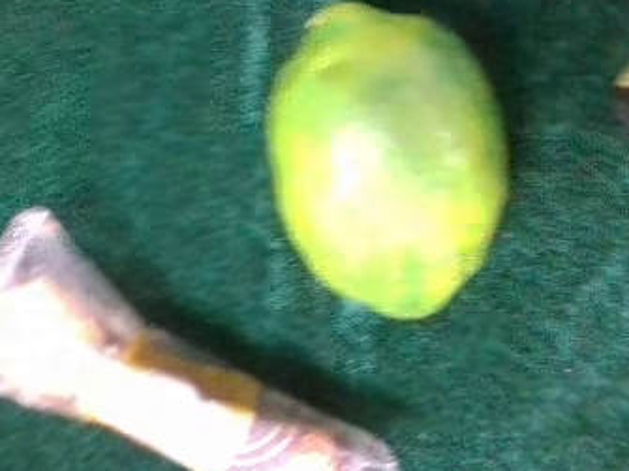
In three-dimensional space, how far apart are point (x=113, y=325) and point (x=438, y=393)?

About 0.107 metres.

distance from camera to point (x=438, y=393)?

About 0.366 metres.

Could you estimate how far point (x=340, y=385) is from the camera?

About 0.362 metres.

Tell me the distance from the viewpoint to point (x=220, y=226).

About 0.351 metres.

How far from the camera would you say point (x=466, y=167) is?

About 0.300 metres.

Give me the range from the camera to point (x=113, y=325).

About 0.328 metres.

